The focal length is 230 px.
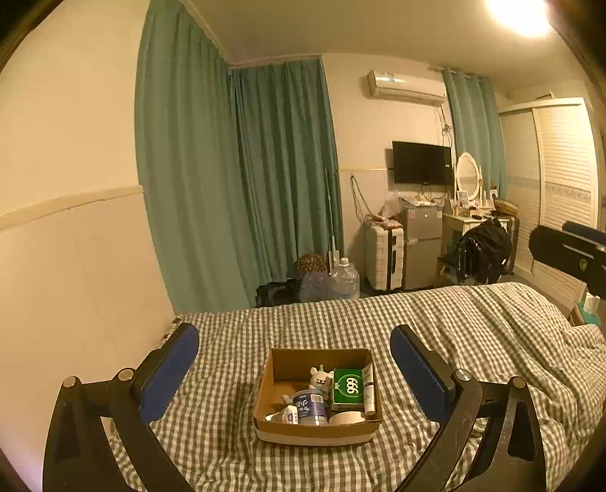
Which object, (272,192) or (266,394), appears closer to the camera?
(266,394)

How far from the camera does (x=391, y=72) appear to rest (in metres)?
1.73

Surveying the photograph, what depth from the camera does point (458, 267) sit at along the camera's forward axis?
4.259 ft

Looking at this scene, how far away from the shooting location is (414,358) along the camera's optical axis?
81 mm

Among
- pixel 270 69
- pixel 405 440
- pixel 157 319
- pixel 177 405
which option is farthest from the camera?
pixel 270 69

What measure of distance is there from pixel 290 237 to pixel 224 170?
3.514 ft

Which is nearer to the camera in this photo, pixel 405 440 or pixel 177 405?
pixel 405 440

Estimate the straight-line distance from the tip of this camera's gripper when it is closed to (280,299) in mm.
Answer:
2104

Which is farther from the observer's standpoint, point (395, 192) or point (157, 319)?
point (395, 192)

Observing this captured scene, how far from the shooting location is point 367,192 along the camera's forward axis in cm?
221.3

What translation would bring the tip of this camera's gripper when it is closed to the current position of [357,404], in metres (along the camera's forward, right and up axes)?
(0.231, 0.120, -0.238)

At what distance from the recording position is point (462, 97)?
164.3 cm

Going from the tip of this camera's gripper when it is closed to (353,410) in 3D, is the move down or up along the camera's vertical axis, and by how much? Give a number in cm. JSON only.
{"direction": "down", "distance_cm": 25.5}

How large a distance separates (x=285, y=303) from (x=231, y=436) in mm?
1780

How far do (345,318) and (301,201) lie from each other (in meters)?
1.84

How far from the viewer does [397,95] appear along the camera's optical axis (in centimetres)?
179.8

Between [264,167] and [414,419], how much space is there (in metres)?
2.33

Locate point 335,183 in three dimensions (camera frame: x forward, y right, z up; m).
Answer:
(2.230, 0.425, 0.747)

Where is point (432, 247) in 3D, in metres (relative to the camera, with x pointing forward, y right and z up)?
(1.936, 1.325, 0.101)

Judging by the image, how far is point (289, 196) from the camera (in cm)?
231.5

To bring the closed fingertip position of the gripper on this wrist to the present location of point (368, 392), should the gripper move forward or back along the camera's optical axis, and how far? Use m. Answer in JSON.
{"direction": "forward", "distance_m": 0.234}

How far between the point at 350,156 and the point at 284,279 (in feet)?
4.86

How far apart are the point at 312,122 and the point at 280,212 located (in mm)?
1010

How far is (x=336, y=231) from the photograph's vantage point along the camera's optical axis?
7.892ft

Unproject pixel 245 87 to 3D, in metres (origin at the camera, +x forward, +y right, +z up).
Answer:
(1.926, -0.502, 1.781)

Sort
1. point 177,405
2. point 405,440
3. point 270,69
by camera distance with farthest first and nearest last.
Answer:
point 270,69, point 177,405, point 405,440

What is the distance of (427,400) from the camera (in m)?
0.07
